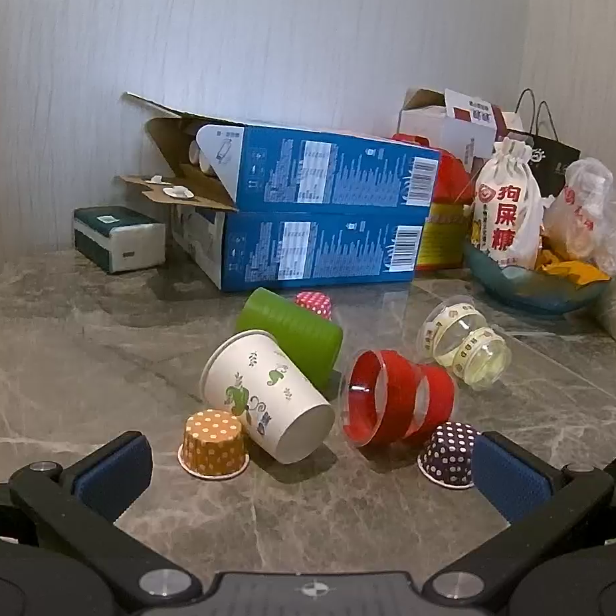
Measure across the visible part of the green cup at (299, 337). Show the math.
Real size ≈ 8.9 cm
Edges: (247, 300), (335, 362)
Size in the image = sqrt((335 - 247)^2 + (362 - 300)^2) = 108 px
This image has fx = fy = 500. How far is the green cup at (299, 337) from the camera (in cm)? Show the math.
Distance = focal length * real size / size in the image = 500 * 8.9 / 108 = 41.2 cm
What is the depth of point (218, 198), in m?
0.59
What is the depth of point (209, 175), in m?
0.65
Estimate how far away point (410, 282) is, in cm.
73.4
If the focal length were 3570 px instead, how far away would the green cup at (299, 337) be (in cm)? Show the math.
Distance = focal length * real size / size in the image = 3570 * 8.9 / 108 = 294.2 cm
